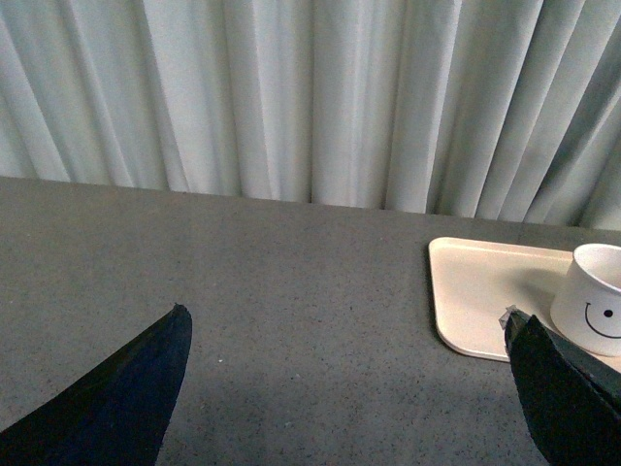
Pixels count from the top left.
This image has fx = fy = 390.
What is the fingertip distance to the mug? In cm, please. 37.5
